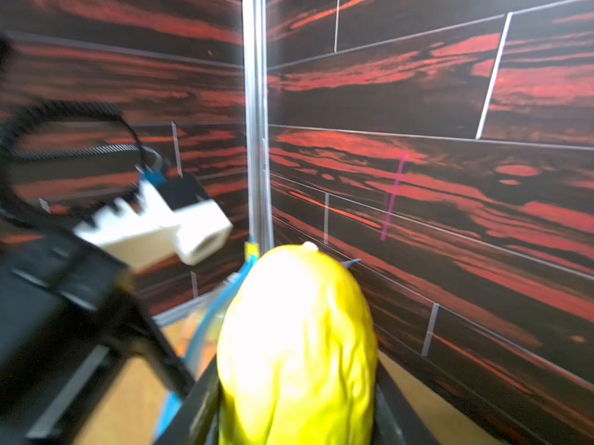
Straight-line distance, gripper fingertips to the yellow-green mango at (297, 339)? ~1.3 in.
